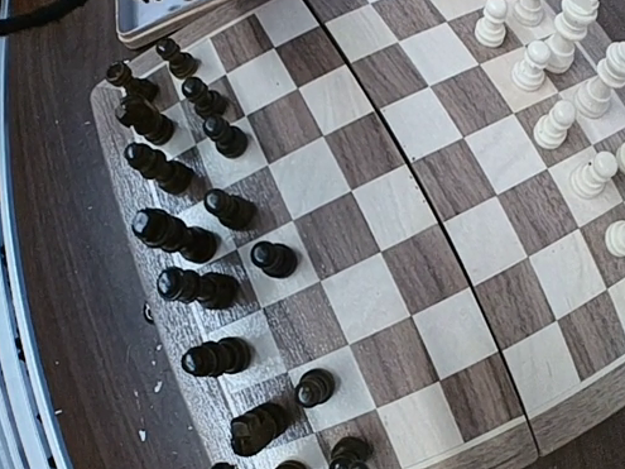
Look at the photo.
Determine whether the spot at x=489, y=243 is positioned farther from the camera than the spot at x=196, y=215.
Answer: No.
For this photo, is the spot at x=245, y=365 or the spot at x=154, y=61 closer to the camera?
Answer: The spot at x=245, y=365.
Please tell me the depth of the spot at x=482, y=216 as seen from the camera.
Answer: 179 mm.
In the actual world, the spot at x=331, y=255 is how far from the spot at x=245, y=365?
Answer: 62 mm.
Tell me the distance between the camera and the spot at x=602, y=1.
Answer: 211 mm.
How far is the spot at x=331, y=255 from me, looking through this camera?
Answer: 189 mm.
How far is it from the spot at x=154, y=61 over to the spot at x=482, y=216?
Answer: 201 mm.
